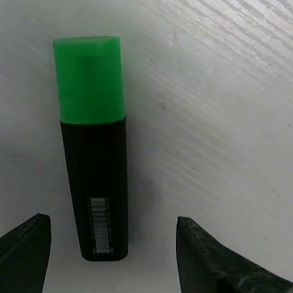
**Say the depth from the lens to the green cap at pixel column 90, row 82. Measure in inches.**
Roughly 5.5 inches.

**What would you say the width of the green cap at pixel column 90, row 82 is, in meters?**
0.026 meters wide.

